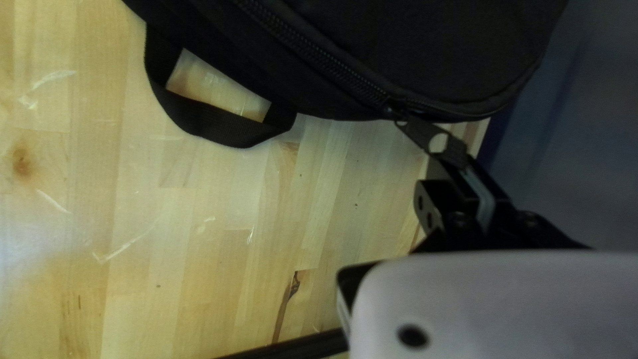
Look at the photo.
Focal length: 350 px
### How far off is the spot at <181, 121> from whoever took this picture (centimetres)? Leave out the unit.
25.3

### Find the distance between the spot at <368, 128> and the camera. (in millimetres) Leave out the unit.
347

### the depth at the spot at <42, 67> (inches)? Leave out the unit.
8.1

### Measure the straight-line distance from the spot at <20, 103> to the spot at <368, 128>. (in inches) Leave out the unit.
10.5

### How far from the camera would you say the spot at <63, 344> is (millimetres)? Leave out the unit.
266

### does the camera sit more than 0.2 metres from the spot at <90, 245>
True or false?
True.

